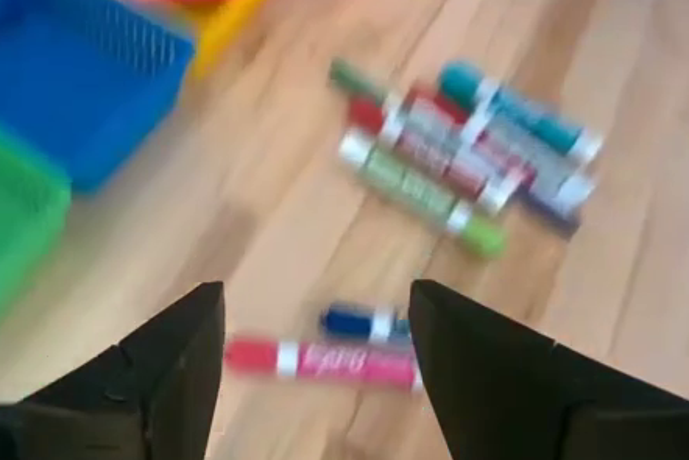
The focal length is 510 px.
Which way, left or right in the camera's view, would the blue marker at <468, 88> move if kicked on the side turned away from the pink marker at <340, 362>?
left
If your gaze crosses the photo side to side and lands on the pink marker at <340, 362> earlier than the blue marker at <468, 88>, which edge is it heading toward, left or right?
right
